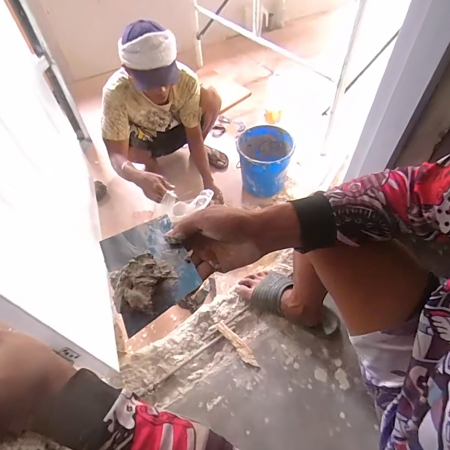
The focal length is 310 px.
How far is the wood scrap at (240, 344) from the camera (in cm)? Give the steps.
Endpoints: (220, 321), (257, 367)
True size ~ 16.0 cm
Apparent size = sqrt((257 - 220)**2 + (367 - 321)**2) = 59 px
Distance from the camera = focal length * true size / apparent size = 310 * 16.0 / 59 = 84.1 cm
